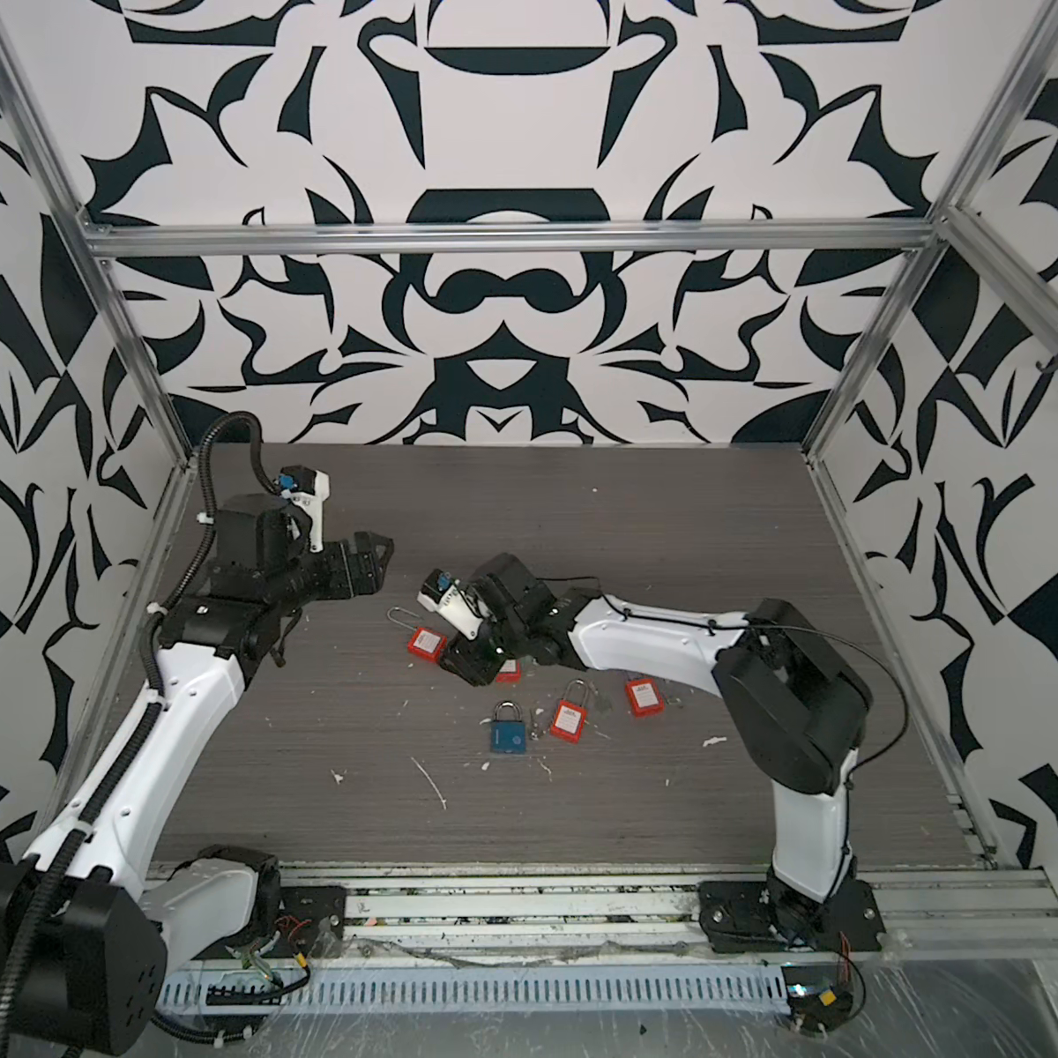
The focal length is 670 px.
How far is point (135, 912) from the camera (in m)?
0.413
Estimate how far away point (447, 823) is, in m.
0.829
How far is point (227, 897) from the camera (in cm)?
60.8
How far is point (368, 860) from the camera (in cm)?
79.9
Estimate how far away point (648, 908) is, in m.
0.767
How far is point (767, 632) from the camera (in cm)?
56.2
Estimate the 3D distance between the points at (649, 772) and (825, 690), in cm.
39.5
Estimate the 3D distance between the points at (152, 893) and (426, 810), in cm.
37.4
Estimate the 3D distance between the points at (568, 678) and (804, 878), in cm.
37.8
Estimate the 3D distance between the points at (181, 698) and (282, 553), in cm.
16.9
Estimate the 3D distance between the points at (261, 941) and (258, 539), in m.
0.443
